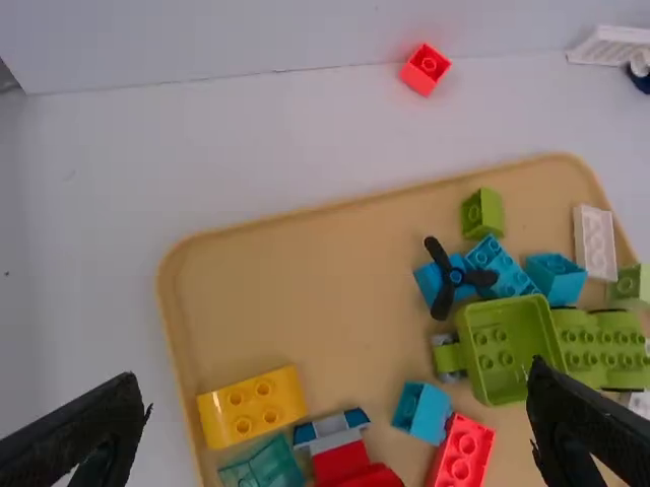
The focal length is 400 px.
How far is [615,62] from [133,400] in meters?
0.548

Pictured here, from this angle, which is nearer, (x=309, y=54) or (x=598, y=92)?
(x=309, y=54)

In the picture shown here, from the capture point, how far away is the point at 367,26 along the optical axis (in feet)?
1.035

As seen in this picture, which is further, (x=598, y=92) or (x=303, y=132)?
(x=598, y=92)

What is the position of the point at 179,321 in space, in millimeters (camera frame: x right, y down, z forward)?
(-100, 48, 255)

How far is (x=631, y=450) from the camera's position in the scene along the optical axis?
63 millimetres

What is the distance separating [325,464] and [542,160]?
1.032ft

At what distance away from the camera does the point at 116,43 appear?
26.4 centimetres

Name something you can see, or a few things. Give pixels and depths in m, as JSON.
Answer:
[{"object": "tan tray", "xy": [306, 285], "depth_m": 0.282}]

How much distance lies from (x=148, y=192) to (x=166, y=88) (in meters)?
0.090

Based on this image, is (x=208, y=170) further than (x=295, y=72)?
No

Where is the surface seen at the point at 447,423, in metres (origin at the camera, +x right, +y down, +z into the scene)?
(0.077, 0.119, 0.266)

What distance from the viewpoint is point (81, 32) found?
0.821 ft

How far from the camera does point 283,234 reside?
289 millimetres

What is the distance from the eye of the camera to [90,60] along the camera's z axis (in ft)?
0.887

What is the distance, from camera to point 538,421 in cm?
9.0

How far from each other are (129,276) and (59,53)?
0.154 meters

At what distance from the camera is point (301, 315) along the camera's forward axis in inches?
10.82
